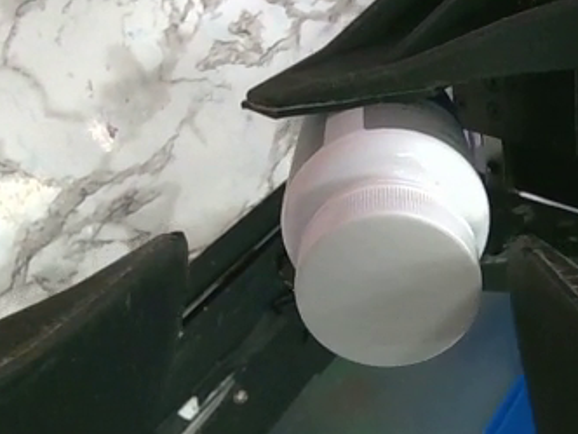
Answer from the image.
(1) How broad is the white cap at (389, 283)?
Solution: approx. 1.5 in
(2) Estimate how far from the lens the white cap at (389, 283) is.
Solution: approx. 5.6 in
